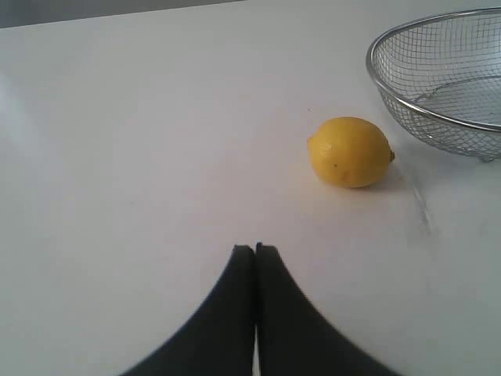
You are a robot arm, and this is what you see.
1. Where in the image can you see the basket?
<408, 113>
2. How much further along its pointing direction must the tool tip go to reach the level of the lemon, in cm? Digits only.
16.5
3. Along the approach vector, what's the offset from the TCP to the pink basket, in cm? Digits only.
Not in this picture
